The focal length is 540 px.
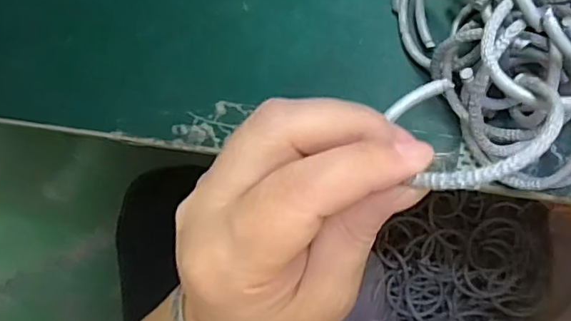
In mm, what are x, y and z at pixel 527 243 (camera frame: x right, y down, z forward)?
(271, 94, 580)

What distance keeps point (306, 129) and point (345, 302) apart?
0.063 metres

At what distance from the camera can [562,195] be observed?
23.9 centimetres

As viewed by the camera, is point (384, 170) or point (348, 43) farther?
point (348, 43)

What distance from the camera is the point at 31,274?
1169 millimetres

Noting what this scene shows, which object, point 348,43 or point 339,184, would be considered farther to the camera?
point 348,43

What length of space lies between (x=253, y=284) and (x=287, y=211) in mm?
28

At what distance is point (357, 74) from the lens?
0.270 metres

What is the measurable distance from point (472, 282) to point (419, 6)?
433mm

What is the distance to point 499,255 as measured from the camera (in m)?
0.597

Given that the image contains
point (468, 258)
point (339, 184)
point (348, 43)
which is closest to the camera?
point (339, 184)

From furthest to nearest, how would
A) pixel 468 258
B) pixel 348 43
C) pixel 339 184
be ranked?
pixel 468 258
pixel 348 43
pixel 339 184

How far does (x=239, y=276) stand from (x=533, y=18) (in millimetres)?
136

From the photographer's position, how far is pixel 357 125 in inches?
6.71

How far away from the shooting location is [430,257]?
60.3cm

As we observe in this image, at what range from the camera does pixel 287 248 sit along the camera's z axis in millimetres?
159

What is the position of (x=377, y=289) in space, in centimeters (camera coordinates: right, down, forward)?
(10.1, 13.8, 58.3)

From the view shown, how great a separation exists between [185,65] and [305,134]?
5.76 inches

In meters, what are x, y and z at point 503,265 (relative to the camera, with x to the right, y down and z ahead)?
(0.245, 0.118, 0.586)

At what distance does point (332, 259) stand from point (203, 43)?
0.157m

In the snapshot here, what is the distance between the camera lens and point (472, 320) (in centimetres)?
59.8

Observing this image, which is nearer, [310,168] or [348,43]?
[310,168]

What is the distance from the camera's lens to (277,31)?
283 mm
